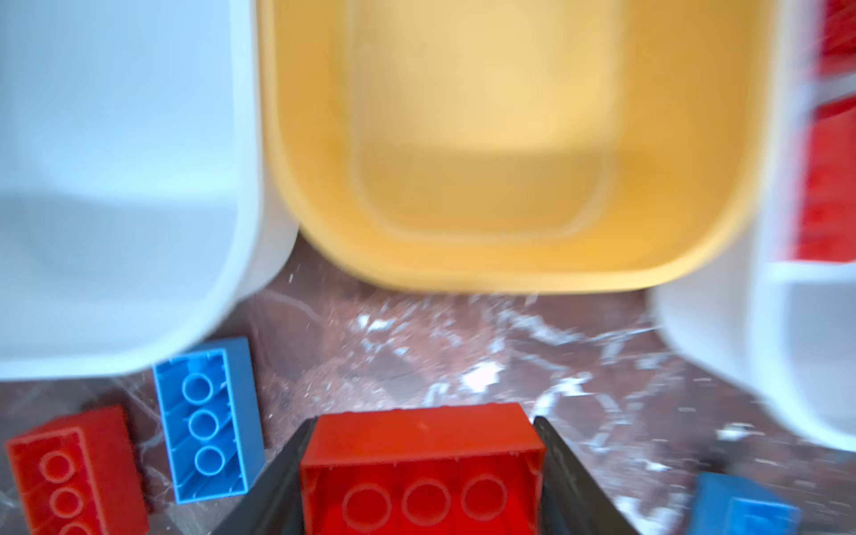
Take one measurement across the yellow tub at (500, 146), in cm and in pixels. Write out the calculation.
Real size: about 15.7 cm
Opposite edges: (265, 146), (763, 146)
Size in the image = 763 - 265 = 498 px
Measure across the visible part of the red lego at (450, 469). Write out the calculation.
Real size: about 6.0 cm
Opposite edges: (300, 469), (542, 469)
Size in the image = 542 - 300 = 242 px
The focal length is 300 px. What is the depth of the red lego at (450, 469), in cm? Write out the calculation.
Depth = focal length * real size / size in the image = 300 * 6.0 / 242 = 7.4 cm
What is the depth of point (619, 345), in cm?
17.0
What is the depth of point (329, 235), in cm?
9.0
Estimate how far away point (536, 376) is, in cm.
16.8
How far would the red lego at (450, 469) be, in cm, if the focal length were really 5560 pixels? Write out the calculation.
Depth = focal length * real size / size in the image = 5560 * 6.0 / 242 = 137.9 cm
